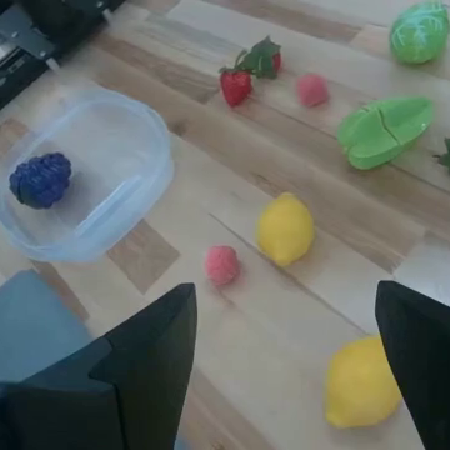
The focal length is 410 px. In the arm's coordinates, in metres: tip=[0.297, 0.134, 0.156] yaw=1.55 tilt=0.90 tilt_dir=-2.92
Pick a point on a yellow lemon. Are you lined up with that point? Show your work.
Yellow lemon: pixel (363, 393)
Going straight down, the gripper lands at: (342, 377)
Offset right in the image ≈ 0.011 m
Offset up in the image ≈ -0.008 m
Image right, in the arm's axes = (cos(yaw), sin(yaw)) = (cos(1.55), sin(1.55)) = (0.021, 1.000)
Image up, in the arm's axes = (-sin(yaw), cos(yaw)) = (-1.000, 0.021)
Move = offset right * image right + offset up * image up = 0.011 * (0.021, 1.000) + (-0.008) * (-1.000, 0.021) = (0.008, 0.011) m
Target = tip + move = (0.297, 0.134) + (0.008, 0.011) = (0.305, 0.145) m
Length of the move = sqrt(0.008^2 + 0.011^2) = 0.014 m
Lined up (within 0.02 m)? 0.014 < 0.02, so yes
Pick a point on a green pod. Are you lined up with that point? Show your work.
Green pod: pixel (385, 125)
Going straight down, the gripper lands at: (342, 377)
Offset right in the image ≈ 0.050 m
Offset up in the image ≈ 0.177 m
Image right, in the arm's axes = (cos(yaw), sin(yaw)) = (cos(1.55), sin(1.55)) = (0.021, 1.000)
Image up, in the arm's axes = (-sin(yaw), cos(yaw)) = (-1.000, 0.021)
Move = offset right * image right + offset up * image up = 0.050 * (0.021, 1.000) + 0.177 * (-1.000, 0.021) = (-0.176, 0.054) m
Target = tip + move = (0.297, 0.134) + (-0.176, 0.054) = (0.121, 0.188) m
Length of the move = sqrt((-0.176)^2 + 0.054^2) = 0.184 m
Lined up (within 0.02 m)? 0.184 >= 0.02, so no
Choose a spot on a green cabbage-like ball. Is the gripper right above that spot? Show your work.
Green cabbage-like ball: pixel (420, 29)
Going straight down, the gripper lands at: (342, 377)
Offset right in the image ≈ 0.093 m
Offset up in the image ≈ 0.271 m
Image right, in the arm's axes = (cos(yaw), sin(yaw)) = (cos(1.55), sin(1.55)) = (0.021, 1.000)
Image up, in the arm's axes = (-sin(yaw), cos(yaw)) = (-1.000, 0.021)
Move = offset right * image right + offset up * image up = 0.093 * (0.021, 1.000) + 0.271 * (-1.000, 0.021) = (-0.269, 0.099) m
Target = tip + move = (0.297, 0.134) + (-0.269, 0.099) = (0.028, 0.233) m
Length of the move = sqrt((-0.269)^2 + 0.099^2) = 0.287 m
Lined up (within 0.02 m)? 0.287 >= 0.02, so no
